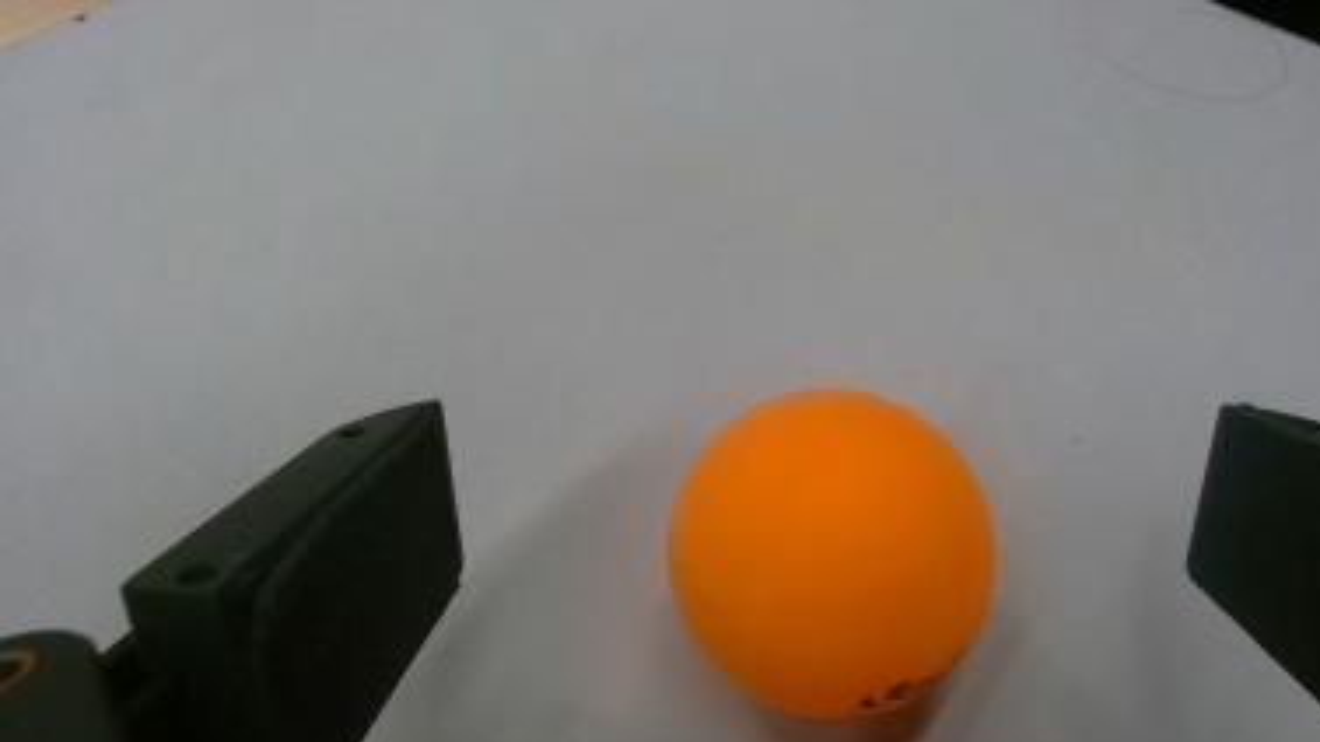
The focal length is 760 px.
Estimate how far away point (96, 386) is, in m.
0.122
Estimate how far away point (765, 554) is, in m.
0.083
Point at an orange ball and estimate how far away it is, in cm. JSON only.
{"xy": [831, 554], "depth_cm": 8.1}
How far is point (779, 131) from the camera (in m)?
0.165
